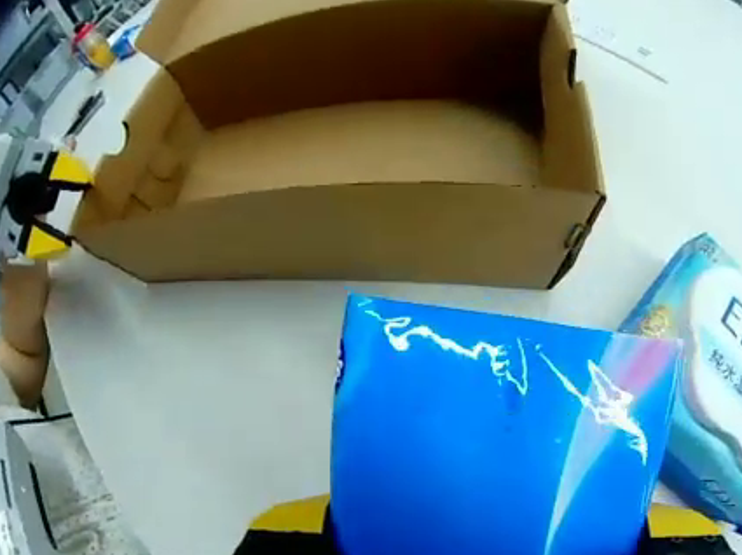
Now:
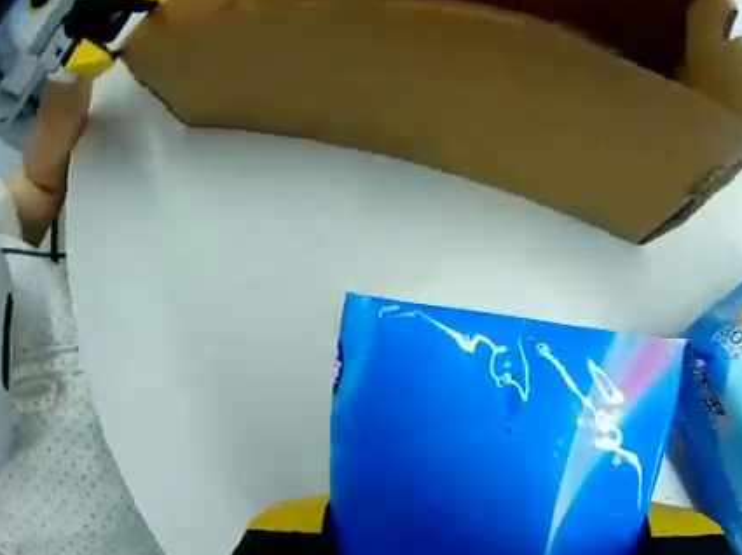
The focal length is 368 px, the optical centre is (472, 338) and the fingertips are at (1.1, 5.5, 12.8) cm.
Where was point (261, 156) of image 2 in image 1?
[221, 300]
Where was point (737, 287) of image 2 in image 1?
[646, 291]
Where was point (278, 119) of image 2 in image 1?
[226, 269]
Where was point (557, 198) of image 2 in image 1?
[467, 275]
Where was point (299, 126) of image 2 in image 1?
[245, 271]
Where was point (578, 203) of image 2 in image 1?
[486, 274]
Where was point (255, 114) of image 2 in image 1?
[205, 268]
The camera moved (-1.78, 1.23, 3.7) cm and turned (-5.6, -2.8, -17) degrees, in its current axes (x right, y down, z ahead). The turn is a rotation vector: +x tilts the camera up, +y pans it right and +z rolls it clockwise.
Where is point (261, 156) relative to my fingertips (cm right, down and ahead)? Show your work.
Same point in image 1: (221, 300)
Lens distortion: too large to triangulate
Estimated depth ~ 15.7 cm
Right of the camera ~ -11.5 cm
Down from the camera ~ -9.9 cm
From the fingertips = (right, down, depth) - fingertips = (-11.5, -9.9, 15.7) - (1.1, 5.5, 12.8) = (-12.6, -15.4, 2.9) cm
If I closed now, would that point be between the fingertips? no
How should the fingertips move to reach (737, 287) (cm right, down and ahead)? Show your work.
Same point in image 1: (646, 291)
Lens distortion: too large to triangulate
Estimated depth ~ 14.2 cm
Right of the camera ~ 12.8 cm
Down from the camera ~ -2.5 cm
From the fingertips = (right, down, depth) - fingertips = (12.8, -2.5, 14.2) - (1.1, 5.5, 12.8) = (11.7, -8.0, 1.4) cm
If I closed now, would that point be between the fingertips? no
